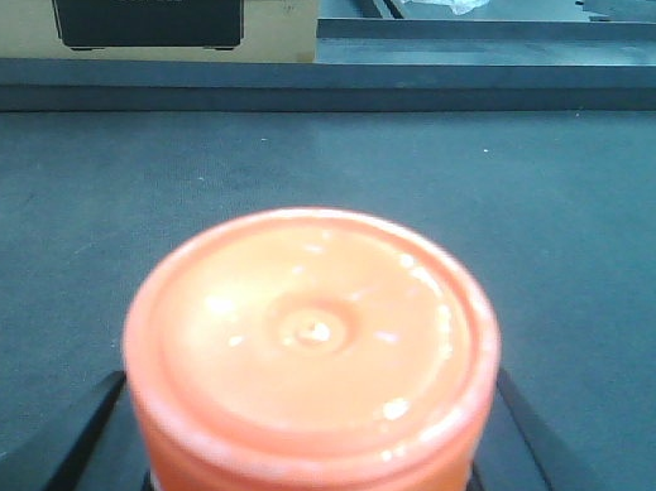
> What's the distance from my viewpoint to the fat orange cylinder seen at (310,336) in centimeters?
9cm
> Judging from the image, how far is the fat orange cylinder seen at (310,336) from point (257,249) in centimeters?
2cm
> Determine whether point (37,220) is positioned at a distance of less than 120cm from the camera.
yes
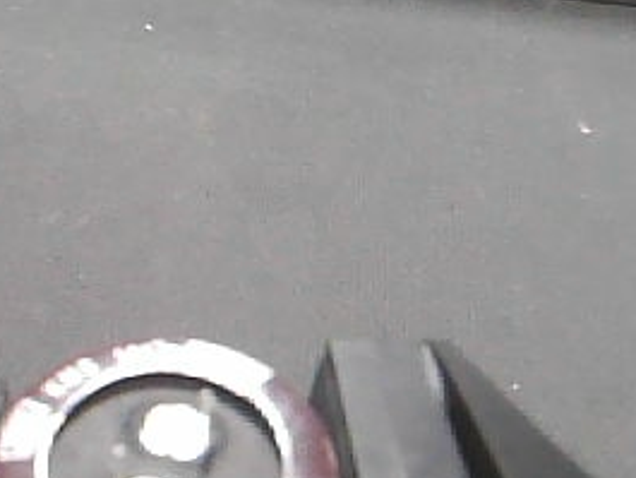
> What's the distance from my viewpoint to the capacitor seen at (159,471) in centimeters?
9cm
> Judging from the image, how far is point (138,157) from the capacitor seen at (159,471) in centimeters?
63cm
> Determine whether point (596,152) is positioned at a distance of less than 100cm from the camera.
yes
